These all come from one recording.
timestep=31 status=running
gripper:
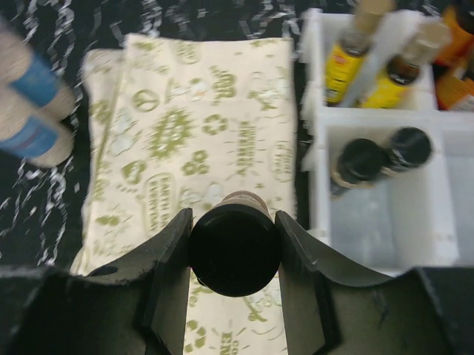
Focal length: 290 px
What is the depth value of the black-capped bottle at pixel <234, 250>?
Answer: 5.0 in
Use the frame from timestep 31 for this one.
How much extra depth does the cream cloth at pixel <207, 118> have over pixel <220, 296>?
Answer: 2.6 in
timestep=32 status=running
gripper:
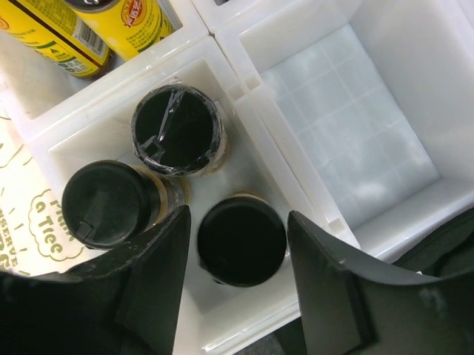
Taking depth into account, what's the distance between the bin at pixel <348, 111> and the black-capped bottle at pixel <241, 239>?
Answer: 6.1 in
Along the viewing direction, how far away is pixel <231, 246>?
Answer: 5.0 in
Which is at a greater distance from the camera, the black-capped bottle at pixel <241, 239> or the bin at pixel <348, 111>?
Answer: The bin
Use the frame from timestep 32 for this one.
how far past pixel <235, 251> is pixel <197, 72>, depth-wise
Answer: 1.3 in
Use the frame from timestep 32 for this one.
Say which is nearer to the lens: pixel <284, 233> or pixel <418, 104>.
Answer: Pixel <284, 233>
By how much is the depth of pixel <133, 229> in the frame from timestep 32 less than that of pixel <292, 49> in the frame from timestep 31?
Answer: 11.4 in
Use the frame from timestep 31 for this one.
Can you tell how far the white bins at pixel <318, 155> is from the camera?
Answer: 11.7 in
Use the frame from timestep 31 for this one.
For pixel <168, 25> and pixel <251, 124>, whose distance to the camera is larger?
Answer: Pixel <168, 25>
